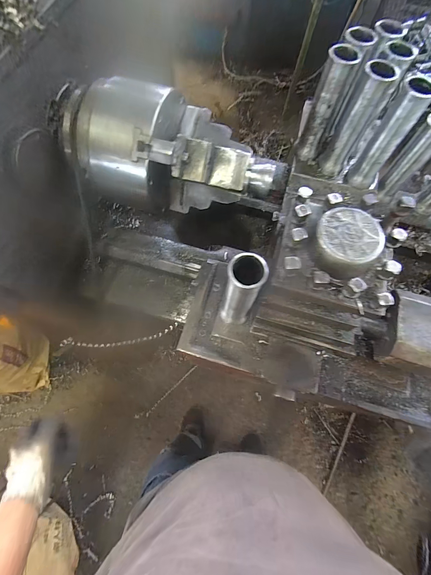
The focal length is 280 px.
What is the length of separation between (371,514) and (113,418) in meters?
1.17

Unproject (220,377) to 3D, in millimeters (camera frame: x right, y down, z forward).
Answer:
(23, 424, 1305)

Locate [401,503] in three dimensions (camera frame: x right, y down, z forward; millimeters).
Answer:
(781, 908, 1157)

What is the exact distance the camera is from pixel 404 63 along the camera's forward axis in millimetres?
450

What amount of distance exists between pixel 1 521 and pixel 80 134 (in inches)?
21.34

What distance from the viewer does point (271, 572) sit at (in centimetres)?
21.7

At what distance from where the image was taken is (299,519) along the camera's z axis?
27.3 cm

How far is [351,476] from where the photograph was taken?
117.5 cm

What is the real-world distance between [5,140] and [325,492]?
152.6 centimetres

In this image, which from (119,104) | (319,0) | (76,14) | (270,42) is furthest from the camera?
(270,42)

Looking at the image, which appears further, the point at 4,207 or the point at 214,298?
the point at 214,298

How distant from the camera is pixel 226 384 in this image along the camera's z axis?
4.260 feet

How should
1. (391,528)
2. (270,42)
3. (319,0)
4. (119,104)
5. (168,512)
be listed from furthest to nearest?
(270,42)
(319,0)
(391,528)
(119,104)
(168,512)

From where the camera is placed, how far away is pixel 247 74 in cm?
193.5

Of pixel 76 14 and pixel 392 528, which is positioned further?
pixel 392 528

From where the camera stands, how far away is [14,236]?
1.517 feet

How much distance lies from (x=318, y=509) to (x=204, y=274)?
15.70 inches

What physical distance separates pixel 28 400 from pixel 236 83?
2.30m

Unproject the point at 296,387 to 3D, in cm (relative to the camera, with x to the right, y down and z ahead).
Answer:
(14.0, 17.3, 47.6)

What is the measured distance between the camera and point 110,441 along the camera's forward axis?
1227 mm

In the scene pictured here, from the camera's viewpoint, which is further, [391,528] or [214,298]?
[391,528]

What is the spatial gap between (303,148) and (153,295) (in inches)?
18.40

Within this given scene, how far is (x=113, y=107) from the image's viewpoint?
0.41 m
